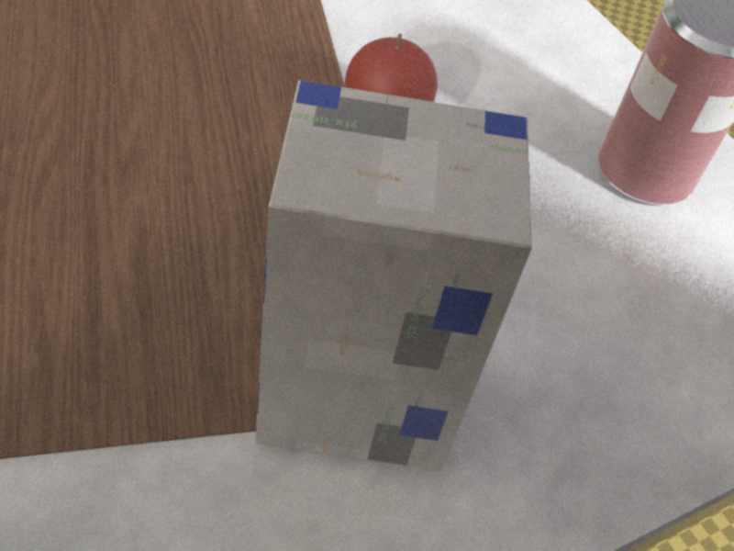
distance point (436,405) to the box near (387,271) (centimeters)	8.9
the box near (387,271) depth (centimeters)	31.7
point (291,264) camera depth (centimeters)	31.9
